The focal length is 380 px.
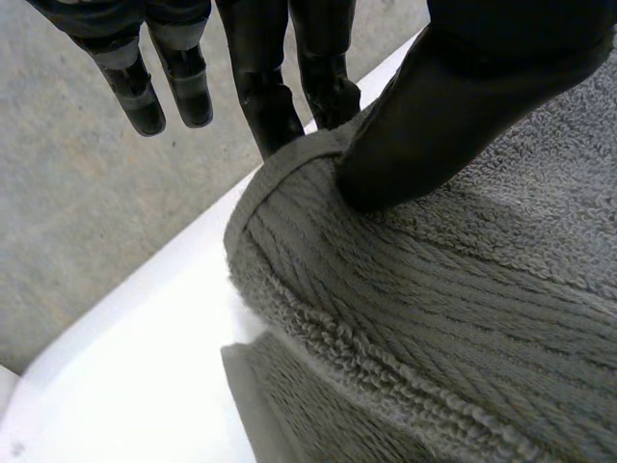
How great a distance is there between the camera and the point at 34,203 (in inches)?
18.68

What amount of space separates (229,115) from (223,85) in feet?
0.137

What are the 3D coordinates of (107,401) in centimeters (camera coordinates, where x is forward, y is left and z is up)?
(29.5, 15.9, -13.1)

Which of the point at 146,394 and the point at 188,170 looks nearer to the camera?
the point at 146,394

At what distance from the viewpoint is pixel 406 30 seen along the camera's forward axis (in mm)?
647

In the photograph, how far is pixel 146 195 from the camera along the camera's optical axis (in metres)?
0.529

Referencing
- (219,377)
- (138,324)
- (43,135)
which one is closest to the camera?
(219,377)

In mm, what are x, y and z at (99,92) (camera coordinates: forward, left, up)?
(478, 267, 182)

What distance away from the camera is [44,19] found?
0.440m

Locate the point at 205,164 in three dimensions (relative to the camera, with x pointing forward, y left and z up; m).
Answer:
(0.554, 0.152, 0.103)

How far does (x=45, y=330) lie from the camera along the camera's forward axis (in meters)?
0.512

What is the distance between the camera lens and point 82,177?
491mm

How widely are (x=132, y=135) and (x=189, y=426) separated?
413 millimetres

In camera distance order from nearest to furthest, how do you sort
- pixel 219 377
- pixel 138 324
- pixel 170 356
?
pixel 219 377 < pixel 170 356 < pixel 138 324

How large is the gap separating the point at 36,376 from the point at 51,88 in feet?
1.147

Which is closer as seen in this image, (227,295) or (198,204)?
(227,295)

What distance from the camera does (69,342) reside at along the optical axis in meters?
0.468

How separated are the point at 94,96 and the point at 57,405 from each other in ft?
1.181

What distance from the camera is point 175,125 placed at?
52.5cm

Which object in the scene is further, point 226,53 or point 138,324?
point 226,53

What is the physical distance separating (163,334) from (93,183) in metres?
0.281

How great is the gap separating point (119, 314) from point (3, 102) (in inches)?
11.17

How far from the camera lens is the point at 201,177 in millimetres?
556
